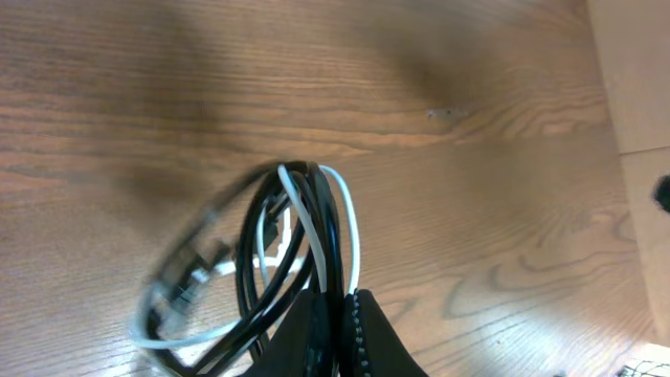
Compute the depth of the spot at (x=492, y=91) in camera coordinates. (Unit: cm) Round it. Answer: 53 cm.
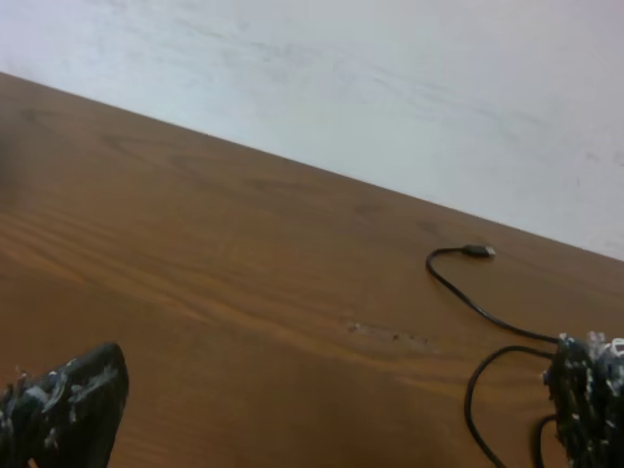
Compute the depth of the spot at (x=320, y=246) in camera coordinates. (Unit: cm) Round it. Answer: 45 cm.
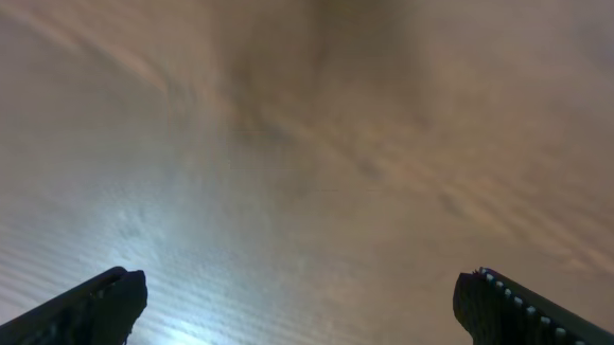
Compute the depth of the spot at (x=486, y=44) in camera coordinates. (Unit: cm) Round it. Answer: 31 cm.
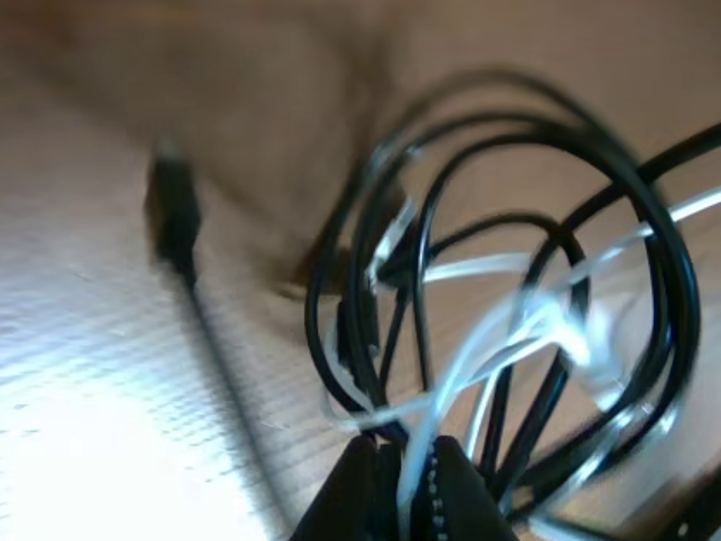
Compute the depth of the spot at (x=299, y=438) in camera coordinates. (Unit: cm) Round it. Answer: 22 cm.
